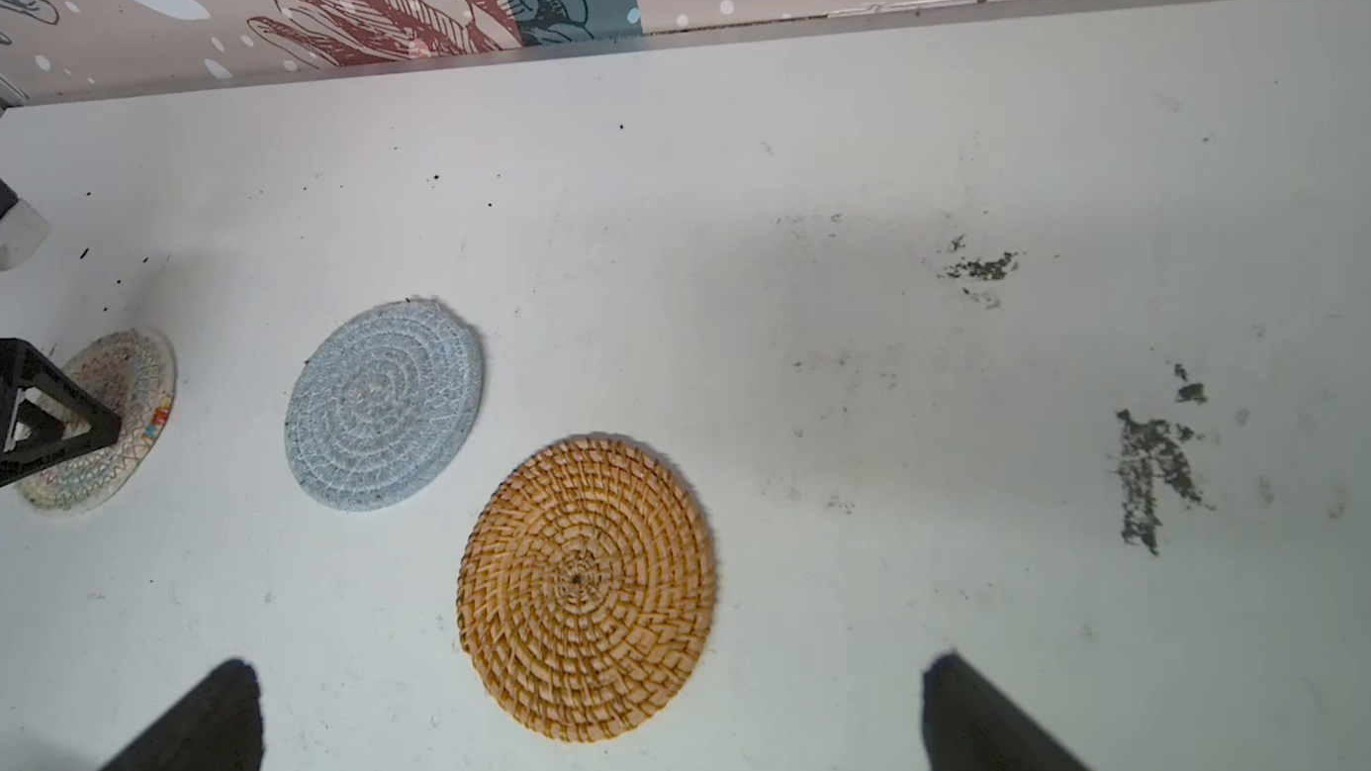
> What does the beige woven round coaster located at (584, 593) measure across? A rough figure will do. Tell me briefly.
It measures about 11 centimeters.
